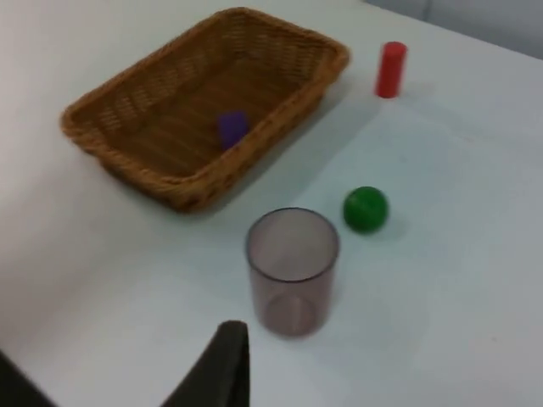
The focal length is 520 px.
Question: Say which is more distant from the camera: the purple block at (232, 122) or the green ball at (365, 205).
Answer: The purple block, I'd say.

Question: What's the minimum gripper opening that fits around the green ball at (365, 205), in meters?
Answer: About 0.042 m, judging by the image.

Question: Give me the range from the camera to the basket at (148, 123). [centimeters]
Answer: 61.4 cm, roughly.

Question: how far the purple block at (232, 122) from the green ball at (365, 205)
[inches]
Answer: About 7.2 in apart.

